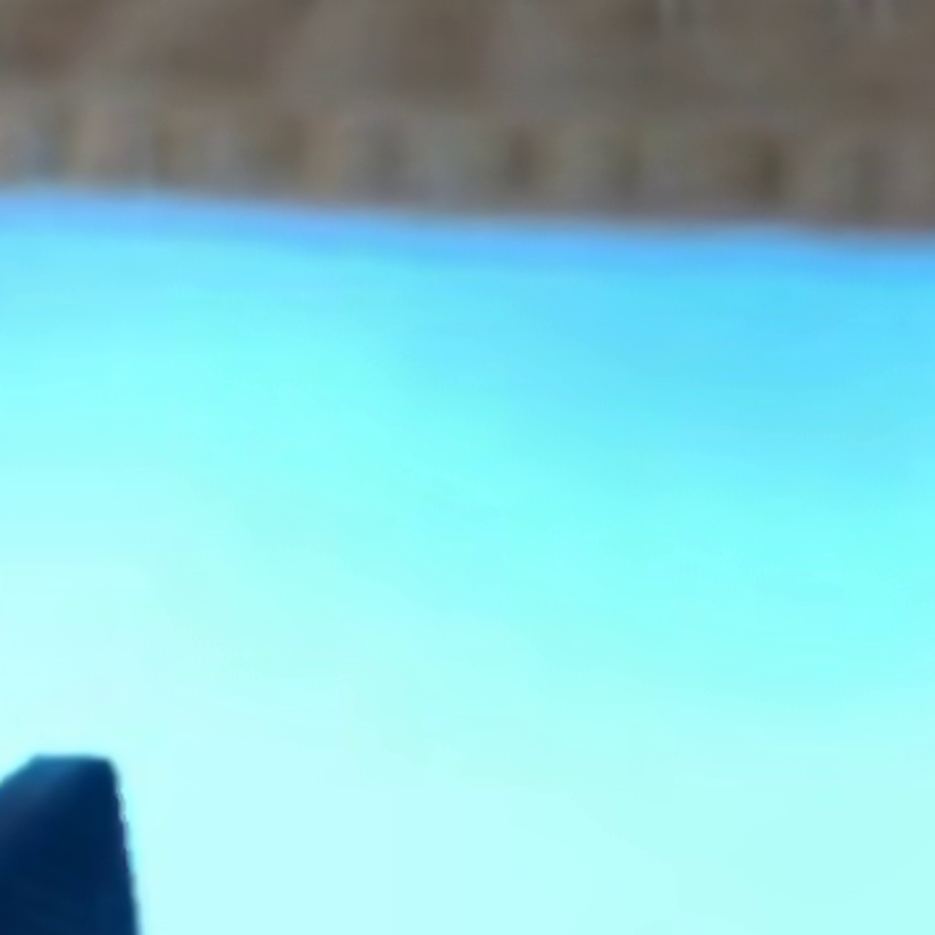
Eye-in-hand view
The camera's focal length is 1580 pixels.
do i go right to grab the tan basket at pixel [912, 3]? yes
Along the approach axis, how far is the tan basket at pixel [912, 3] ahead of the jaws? Roughly 14.2 centimetres.
